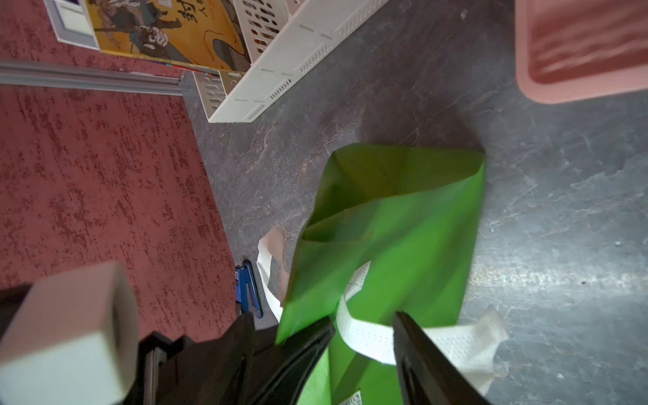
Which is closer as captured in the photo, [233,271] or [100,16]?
[100,16]

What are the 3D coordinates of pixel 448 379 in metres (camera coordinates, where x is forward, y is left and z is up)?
(0.064, -0.036, -0.048)

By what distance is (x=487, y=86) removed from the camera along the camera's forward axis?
0.708 ft

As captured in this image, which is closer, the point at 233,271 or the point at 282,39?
the point at 282,39

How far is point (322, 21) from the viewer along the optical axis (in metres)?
0.252

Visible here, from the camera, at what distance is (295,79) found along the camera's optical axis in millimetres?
354

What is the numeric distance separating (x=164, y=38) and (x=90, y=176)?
0.489 m

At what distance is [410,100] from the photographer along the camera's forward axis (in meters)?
0.263

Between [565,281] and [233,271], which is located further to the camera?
[233,271]

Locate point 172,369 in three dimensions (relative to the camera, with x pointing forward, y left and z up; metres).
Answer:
(0.117, 0.076, -0.082)

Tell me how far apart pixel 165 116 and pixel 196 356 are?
739 millimetres

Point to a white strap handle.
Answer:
[368, 336]

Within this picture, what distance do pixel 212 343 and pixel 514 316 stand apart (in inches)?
11.78

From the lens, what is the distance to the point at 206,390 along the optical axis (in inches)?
2.58

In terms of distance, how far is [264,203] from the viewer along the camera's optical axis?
503mm

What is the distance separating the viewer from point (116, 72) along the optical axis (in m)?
0.579

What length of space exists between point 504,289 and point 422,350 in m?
0.239

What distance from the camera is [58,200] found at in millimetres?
490

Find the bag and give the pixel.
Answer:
(395, 216)
